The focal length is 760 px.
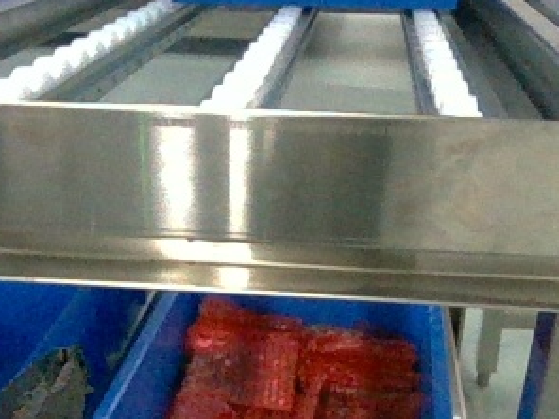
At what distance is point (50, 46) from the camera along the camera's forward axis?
28.55 inches

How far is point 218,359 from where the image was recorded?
3.089 ft

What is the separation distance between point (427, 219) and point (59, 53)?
14.05 inches

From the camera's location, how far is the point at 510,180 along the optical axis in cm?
34.5

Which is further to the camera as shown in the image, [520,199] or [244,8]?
[244,8]

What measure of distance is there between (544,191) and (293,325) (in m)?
0.672

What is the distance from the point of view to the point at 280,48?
0.642 meters

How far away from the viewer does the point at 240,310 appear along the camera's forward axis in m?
0.995

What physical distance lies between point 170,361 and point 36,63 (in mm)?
471

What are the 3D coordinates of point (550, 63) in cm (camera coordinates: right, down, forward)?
(17.2, -9.3, 47.2)

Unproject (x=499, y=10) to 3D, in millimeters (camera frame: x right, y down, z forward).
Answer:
(200, -181, 676)

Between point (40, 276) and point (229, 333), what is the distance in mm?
593

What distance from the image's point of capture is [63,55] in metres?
0.588

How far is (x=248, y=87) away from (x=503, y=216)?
0.718ft

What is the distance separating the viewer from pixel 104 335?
1052 millimetres

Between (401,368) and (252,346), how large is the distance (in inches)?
7.38

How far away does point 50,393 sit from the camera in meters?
0.088

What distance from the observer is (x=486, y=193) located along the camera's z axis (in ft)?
1.143

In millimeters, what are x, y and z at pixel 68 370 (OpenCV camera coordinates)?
(-26, 20, 93)
